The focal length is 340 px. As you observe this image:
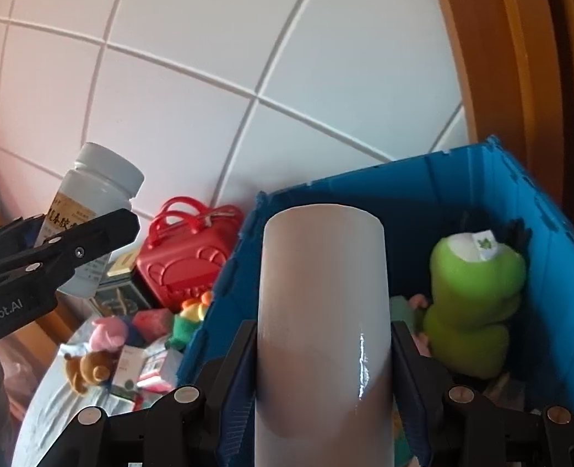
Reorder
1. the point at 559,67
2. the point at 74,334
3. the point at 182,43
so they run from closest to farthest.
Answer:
the point at 559,67 < the point at 182,43 < the point at 74,334

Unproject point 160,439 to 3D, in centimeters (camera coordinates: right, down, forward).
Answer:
(-2.9, 4.4, 6.1)

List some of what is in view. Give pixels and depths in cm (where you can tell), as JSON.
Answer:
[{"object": "plain white cylinder", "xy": [323, 360], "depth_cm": 9.0}, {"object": "cloth-covered table", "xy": [45, 404]}, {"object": "green frog plush", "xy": [475, 294], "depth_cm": 34.7}, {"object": "small brown bear", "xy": [86, 369], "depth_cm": 70.8}]

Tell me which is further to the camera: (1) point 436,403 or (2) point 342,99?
(2) point 342,99

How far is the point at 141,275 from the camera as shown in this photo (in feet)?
2.820

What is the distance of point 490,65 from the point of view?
503mm

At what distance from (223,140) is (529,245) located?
2.179 feet

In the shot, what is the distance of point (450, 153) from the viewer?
0.474 meters

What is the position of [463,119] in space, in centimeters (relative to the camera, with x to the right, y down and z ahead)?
(40.1, -26.8, 67.7)

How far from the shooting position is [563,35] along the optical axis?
1.366 feet

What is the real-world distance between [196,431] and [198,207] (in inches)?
29.03

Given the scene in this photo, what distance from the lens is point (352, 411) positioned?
0.278ft

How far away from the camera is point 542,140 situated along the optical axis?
1.738ft

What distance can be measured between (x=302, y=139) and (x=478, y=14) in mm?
469

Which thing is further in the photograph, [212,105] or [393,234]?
[212,105]

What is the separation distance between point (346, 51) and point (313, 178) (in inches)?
12.17

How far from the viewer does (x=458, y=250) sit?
1.209 ft

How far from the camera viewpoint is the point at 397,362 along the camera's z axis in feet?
0.304
